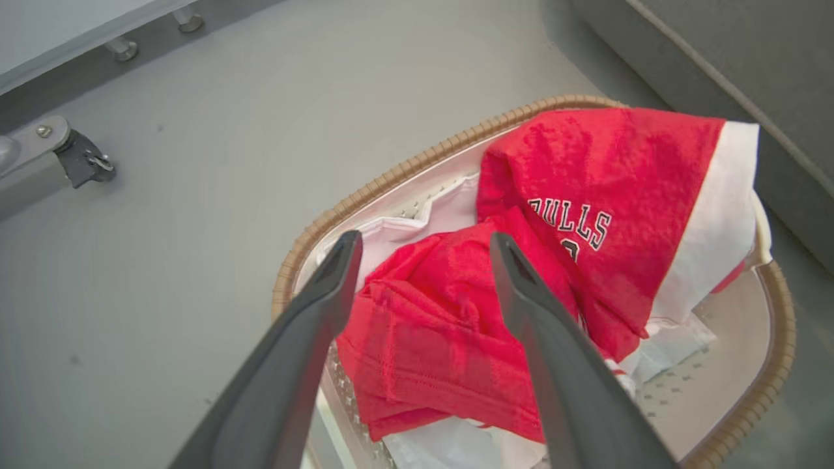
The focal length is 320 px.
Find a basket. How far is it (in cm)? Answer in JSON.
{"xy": [705, 401], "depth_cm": 18.6}
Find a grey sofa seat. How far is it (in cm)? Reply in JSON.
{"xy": [733, 57], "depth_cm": 26.5}
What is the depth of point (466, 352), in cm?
20.1
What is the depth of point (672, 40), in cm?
30.4
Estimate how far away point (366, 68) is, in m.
0.432
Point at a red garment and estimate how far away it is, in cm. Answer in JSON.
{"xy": [591, 174], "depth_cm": 21.0}
